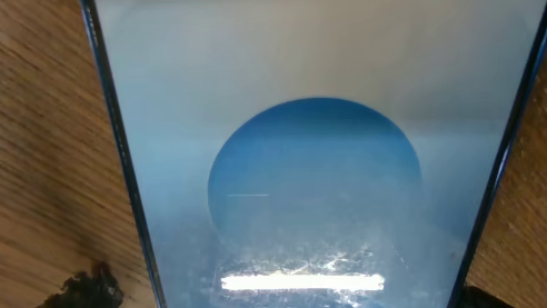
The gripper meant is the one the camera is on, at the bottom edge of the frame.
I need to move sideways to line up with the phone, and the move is 0.6cm right.
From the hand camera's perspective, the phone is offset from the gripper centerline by 5.7cm up.
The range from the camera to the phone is 6.5cm.
